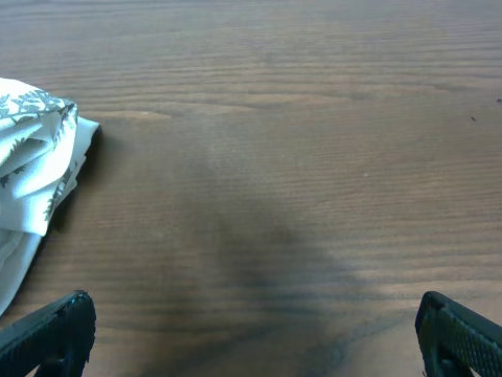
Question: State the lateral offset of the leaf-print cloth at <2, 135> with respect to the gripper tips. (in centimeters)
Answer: It comes to 11.8 centimeters to the left.

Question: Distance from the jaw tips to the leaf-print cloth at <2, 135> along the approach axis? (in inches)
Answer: Looks like 3.3 inches.

